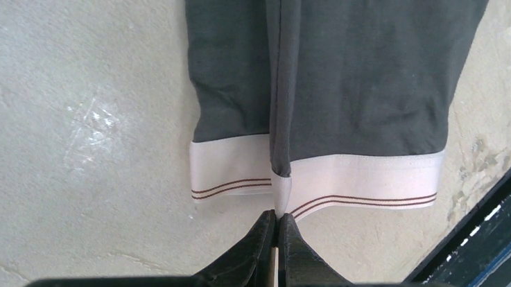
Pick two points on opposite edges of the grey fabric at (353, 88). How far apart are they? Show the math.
Actual size ≈ 14.6 cm
Edges: (196, 88), (455, 88)
Apparent size = 455 - 196 = 259 px
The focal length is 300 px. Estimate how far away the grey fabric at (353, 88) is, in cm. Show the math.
Distance = focal length · actual size / apparent size = 300 · 14.6 / 259 = 16.9 cm
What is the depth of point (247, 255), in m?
0.089
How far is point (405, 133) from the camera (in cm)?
17.4
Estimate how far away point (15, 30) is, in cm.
11.5
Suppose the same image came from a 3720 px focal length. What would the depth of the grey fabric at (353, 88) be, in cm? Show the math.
Distance = focal length · actual size / apparent size = 3720 · 14.6 / 259 = 209.7 cm
